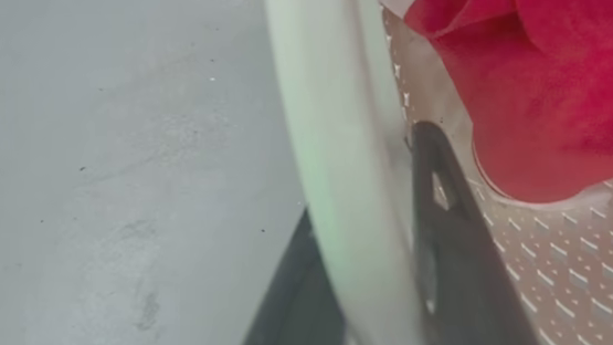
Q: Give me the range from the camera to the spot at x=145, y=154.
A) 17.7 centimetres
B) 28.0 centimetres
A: B)
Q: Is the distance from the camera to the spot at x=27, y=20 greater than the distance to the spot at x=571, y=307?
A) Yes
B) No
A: A)
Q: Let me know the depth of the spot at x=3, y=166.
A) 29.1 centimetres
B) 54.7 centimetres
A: A)
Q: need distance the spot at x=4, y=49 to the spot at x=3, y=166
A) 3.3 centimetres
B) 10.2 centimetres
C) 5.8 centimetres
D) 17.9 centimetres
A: C)
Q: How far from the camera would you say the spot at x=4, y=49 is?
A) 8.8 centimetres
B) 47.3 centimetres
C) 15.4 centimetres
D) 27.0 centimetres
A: D)
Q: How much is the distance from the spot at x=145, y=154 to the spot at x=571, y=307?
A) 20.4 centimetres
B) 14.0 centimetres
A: A)
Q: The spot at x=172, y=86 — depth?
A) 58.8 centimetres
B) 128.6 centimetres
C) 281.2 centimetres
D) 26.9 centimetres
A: D)
